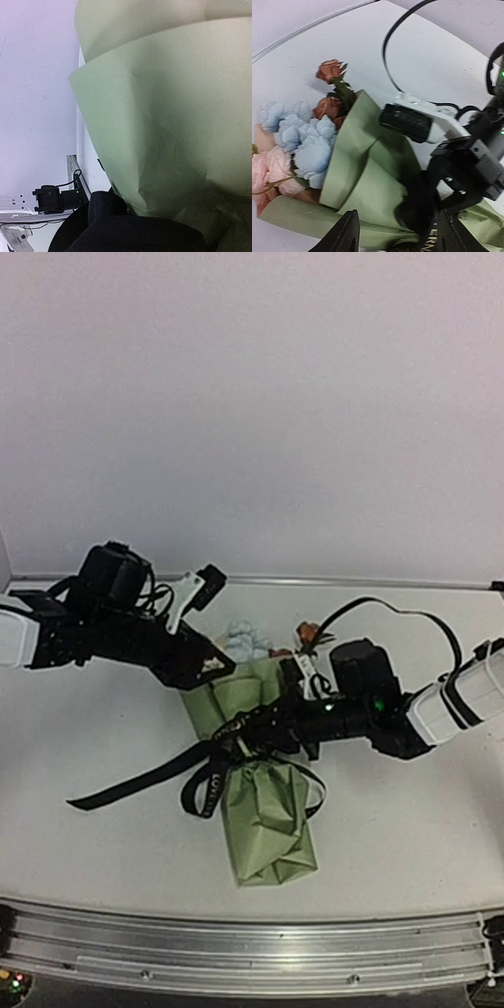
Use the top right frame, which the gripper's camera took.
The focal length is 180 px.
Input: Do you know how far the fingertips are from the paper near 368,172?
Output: The fingertips are 0.091 m from the paper near 368,172.
